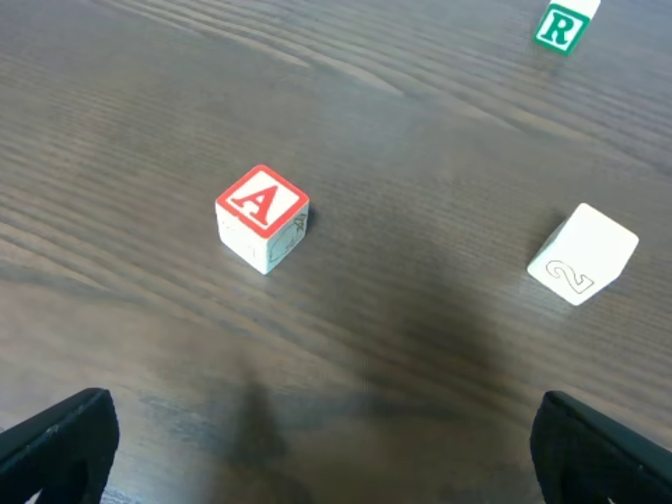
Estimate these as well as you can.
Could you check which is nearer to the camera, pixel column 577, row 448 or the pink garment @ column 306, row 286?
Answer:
No pink garment visible
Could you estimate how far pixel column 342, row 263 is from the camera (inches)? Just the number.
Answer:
8.6
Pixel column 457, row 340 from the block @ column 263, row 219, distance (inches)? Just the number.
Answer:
4.0
